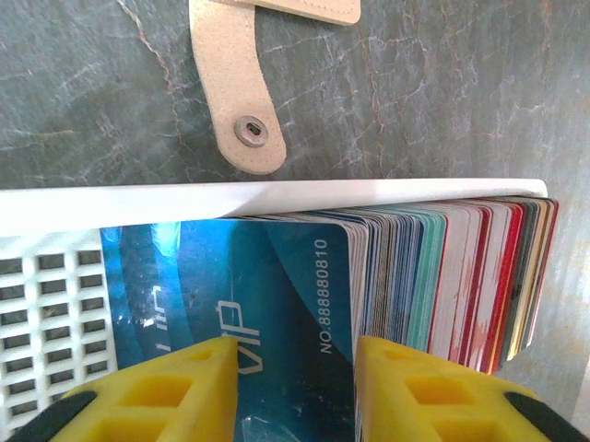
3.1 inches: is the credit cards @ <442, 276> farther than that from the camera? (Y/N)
Y

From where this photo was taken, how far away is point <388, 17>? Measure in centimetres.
roughly 15 centimetres

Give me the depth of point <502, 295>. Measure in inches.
roughly 6 inches

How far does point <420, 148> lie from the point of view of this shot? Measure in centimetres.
roughly 19 centimetres

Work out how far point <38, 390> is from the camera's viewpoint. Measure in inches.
roughly 4 inches

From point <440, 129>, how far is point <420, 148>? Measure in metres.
roughly 0.02 metres

